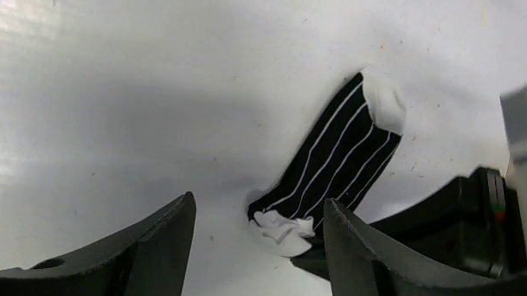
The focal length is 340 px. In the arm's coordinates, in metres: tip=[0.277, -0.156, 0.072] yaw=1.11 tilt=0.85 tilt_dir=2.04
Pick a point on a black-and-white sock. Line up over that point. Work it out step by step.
Black-and-white sock: at (349, 146)
Spot straight below the gripper: (202, 173)
Error right in the picture ≈ 0.111 m
Error up in the picture ≈ 0.007 m
Picture right, in the arm's axes = (cos(yaw), sin(yaw)) = (cos(1.11), sin(1.11)) = (0.445, 0.896)
Picture up, in the arm's axes = (-sin(yaw), cos(yaw)) = (-0.896, 0.445)
Move = error right × picture right + error up × picture up = 0.111 × (0.445, 0.896) + 0.007 × (-0.896, 0.445) = (0.043, 0.103) m
New position = tip + move = (0.277, -0.156) + (0.043, 0.103) = (0.320, -0.053) m
Length of the move = √(0.043² + 0.103²) = 0.112 m
Lined up already (within 0.02 m)? 0.112 ≥ 0.02, so no
